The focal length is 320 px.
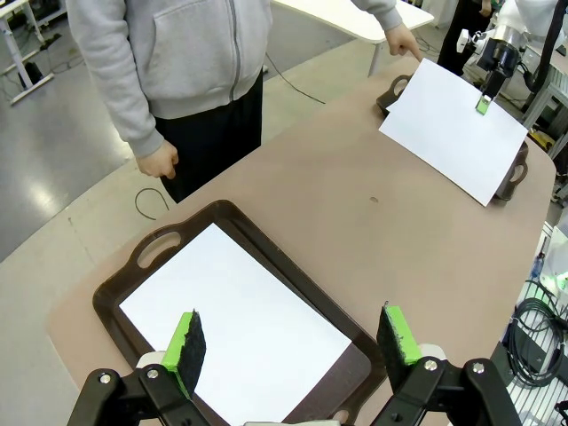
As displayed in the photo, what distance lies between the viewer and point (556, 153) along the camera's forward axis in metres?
1.566

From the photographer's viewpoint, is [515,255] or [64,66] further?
[64,66]

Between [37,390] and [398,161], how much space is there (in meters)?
1.744

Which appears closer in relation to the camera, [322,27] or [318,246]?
[318,246]

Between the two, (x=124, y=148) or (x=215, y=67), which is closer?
(x=215, y=67)

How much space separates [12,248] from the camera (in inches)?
53.53

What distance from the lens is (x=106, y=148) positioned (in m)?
1.731

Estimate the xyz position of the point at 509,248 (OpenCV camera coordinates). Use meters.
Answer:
(0.473, 0.065, 0.553)

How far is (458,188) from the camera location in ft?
2.032

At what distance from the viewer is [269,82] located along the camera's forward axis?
2.167 meters

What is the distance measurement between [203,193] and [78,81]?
2410 mm

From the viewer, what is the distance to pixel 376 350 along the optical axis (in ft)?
1.408

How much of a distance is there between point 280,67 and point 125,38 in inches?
77.67

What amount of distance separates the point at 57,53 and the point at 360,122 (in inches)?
128.62

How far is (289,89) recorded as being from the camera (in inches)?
84.24

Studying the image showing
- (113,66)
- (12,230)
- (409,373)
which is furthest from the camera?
(12,230)

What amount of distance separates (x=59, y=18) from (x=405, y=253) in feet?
15.014

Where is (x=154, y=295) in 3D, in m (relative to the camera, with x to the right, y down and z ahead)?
(-0.202, 0.121, 0.465)

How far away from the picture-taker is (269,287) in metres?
0.487

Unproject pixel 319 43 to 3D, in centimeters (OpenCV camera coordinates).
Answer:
(29.8, -147.2, 241.9)

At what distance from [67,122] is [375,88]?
2088 millimetres

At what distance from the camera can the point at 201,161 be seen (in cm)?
79.8

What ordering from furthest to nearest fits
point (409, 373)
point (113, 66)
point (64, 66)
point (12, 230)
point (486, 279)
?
point (64, 66) → point (12, 230) → point (486, 279) → point (113, 66) → point (409, 373)
